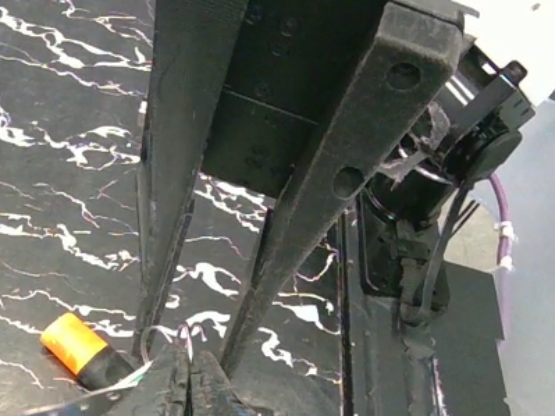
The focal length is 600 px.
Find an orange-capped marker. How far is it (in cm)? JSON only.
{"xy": [73, 344], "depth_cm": 35.5}
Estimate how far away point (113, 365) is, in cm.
35.6
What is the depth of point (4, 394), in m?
0.345
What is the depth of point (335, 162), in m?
0.165
